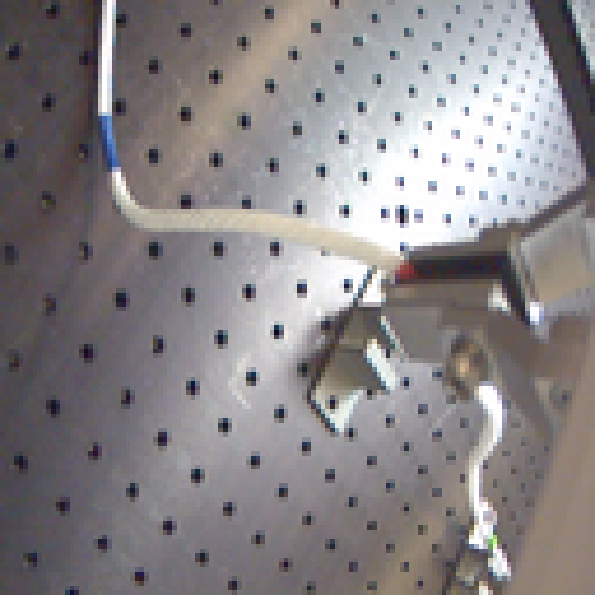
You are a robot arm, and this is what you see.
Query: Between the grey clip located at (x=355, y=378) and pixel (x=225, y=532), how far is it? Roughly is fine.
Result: 11cm.
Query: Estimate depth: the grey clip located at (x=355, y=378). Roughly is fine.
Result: 30cm.
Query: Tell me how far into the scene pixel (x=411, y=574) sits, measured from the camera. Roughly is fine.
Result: 34cm.
